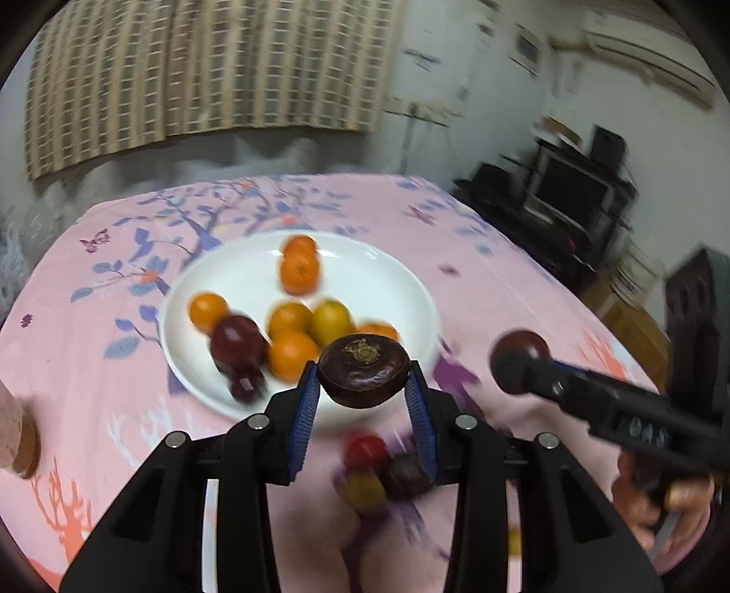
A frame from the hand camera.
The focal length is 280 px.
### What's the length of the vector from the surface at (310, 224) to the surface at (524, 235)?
945 millimeters

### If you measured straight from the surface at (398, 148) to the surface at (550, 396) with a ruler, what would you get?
1217 millimeters

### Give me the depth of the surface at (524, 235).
985 millimeters

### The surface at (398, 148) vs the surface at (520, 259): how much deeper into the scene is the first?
645 millimeters

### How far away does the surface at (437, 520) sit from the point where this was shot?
143 millimeters

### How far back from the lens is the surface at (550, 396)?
106 millimeters

